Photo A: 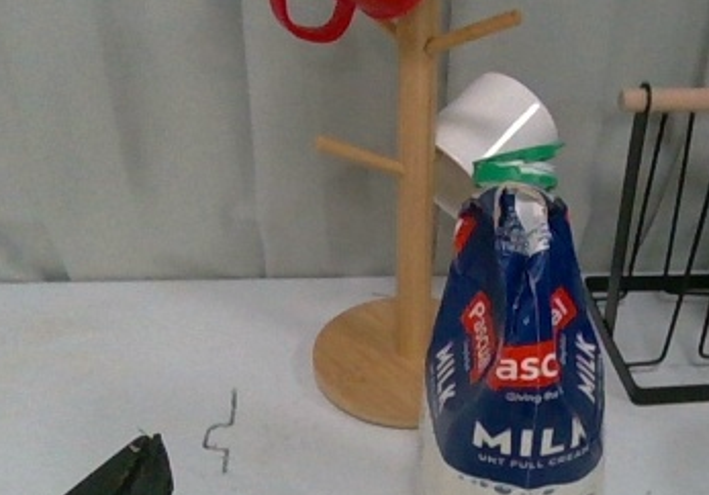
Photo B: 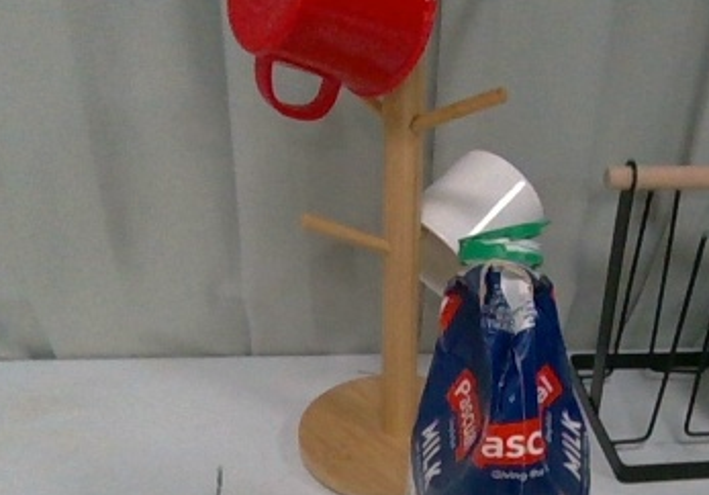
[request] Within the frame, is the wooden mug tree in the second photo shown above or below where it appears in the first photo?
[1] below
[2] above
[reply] [1] below
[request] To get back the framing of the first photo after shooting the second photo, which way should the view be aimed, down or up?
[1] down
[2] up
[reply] [1] down
